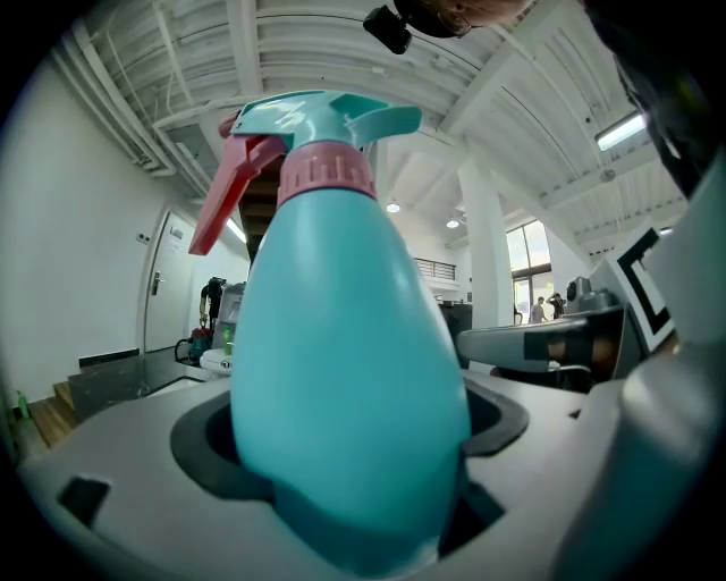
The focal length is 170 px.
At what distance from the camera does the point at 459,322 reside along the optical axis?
1470 millimetres

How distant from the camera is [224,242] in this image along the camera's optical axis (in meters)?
3.064

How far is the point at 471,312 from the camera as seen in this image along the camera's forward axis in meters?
1.466

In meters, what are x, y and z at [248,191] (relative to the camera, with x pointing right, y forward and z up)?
(-1.263, 1.534, 1.081)

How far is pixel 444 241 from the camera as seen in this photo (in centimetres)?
814.4

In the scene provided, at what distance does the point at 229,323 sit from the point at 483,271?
89.46 inches

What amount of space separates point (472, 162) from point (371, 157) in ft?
3.079

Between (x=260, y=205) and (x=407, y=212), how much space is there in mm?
7213

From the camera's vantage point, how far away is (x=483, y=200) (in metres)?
1.118

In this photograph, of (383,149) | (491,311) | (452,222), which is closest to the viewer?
(491,311)

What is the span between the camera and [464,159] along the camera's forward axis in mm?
1259

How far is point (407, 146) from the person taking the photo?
1.242 meters

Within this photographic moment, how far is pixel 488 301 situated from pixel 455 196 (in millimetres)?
6965

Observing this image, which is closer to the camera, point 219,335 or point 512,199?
point 219,335

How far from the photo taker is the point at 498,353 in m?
0.100

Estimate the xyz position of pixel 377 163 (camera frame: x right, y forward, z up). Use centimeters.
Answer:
(10.8, 116.3, 97.8)

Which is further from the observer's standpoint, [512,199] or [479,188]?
[512,199]

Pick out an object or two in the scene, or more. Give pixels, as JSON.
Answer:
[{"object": "spray bottle", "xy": [347, 386]}]
